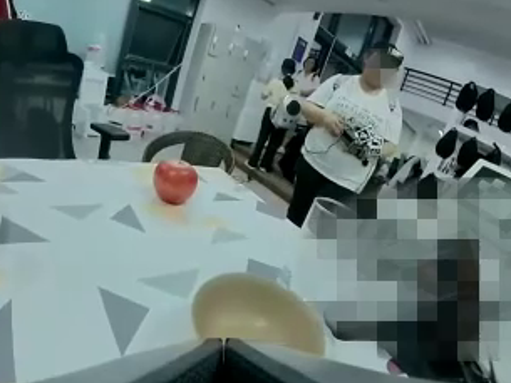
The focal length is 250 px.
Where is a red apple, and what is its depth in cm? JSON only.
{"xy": [173, 181], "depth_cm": 41.8}
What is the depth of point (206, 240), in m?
0.38
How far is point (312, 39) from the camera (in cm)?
391.1
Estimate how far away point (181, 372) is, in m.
0.08
